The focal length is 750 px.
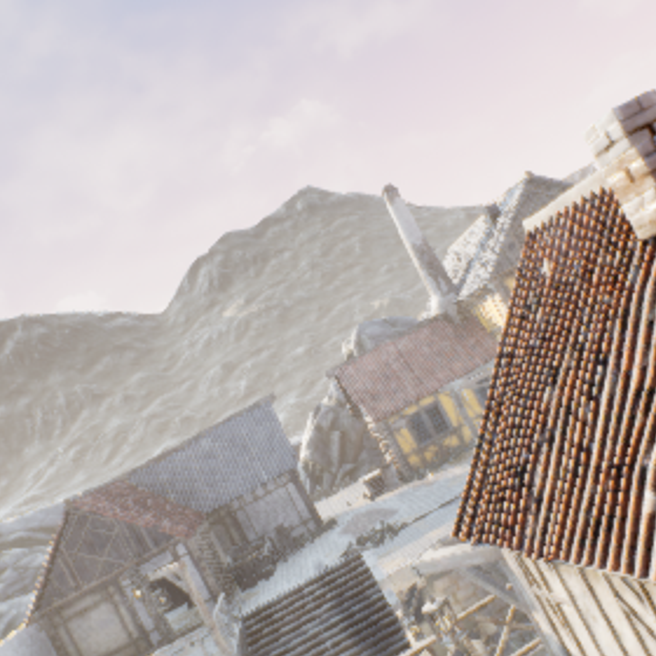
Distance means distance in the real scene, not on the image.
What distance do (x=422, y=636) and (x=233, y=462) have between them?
14723mm

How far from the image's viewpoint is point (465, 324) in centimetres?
3433

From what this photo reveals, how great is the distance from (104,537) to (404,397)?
13710 mm

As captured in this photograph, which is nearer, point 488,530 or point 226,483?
point 488,530

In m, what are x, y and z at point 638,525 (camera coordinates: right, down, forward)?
(2.45, 1.59, 5.89)

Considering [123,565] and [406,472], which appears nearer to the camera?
[123,565]

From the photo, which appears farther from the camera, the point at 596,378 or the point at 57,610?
the point at 57,610

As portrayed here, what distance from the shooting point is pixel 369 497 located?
105ft

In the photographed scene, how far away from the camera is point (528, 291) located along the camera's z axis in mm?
9578

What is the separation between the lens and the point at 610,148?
716 centimetres

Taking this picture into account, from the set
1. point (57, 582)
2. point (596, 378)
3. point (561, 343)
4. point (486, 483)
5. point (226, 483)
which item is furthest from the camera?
point (226, 483)

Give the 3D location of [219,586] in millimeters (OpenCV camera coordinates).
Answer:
(-3842, 9160, 25735)

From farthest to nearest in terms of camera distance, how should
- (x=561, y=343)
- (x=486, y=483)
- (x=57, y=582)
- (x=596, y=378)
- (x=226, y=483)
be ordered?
(x=226, y=483)
(x=57, y=582)
(x=486, y=483)
(x=561, y=343)
(x=596, y=378)

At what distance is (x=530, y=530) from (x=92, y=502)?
69.3ft

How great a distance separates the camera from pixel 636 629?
20.8 ft

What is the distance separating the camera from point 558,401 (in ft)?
25.8

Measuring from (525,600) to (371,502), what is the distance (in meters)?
23.7

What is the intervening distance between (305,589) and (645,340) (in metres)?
19.4

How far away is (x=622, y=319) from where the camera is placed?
715 centimetres

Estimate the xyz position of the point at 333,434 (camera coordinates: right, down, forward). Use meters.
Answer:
(0.29, 6.05, 41.28)

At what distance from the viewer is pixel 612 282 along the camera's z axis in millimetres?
7571

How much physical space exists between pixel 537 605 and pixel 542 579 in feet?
2.01

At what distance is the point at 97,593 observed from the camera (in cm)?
2528
